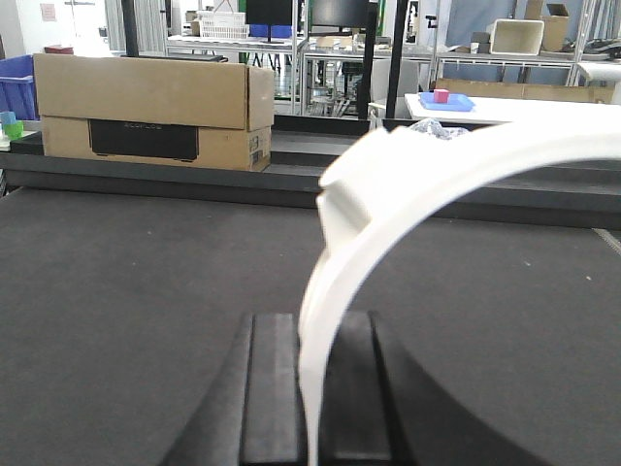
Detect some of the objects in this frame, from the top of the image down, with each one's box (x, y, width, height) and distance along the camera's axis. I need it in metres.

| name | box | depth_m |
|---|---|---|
| small brown cardboard box | [35, 54, 239, 116] | 1.005 |
| long cardboard box | [34, 54, 240, 76] | 0.980 |
| pink container | [434, 89, 16, 14] | 2.178 |
| blue tray | [419, 92, 55, 20] | 2.186 |
| long cardboard box | [42, 116, 229, 55] | 1.044 |

